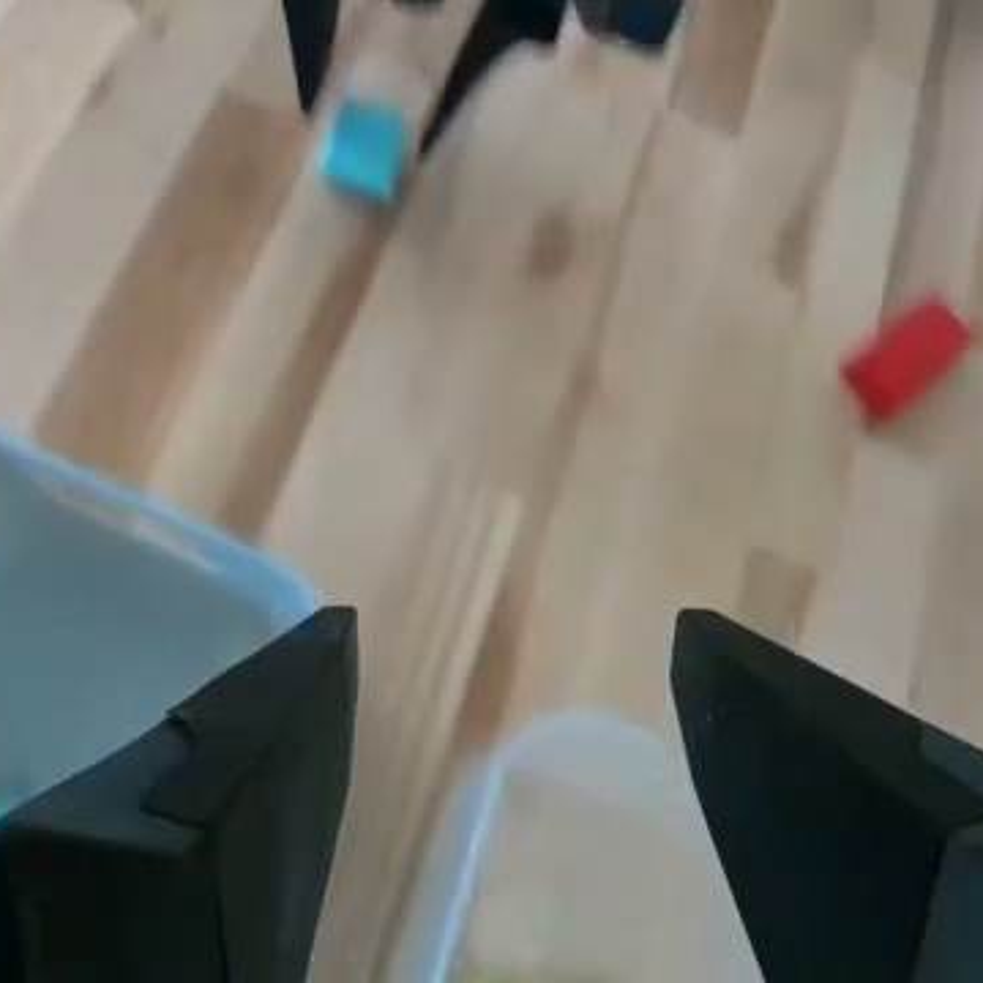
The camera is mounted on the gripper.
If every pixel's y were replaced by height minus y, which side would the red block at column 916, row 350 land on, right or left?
right
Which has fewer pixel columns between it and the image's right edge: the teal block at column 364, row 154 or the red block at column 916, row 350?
the red block
